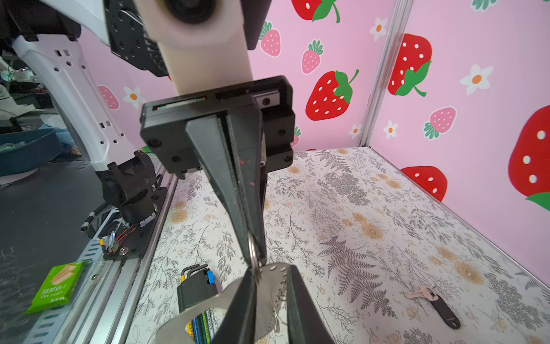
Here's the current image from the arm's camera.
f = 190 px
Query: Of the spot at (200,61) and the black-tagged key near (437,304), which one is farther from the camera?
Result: The black-tagged key near (437,304), it's more distant.
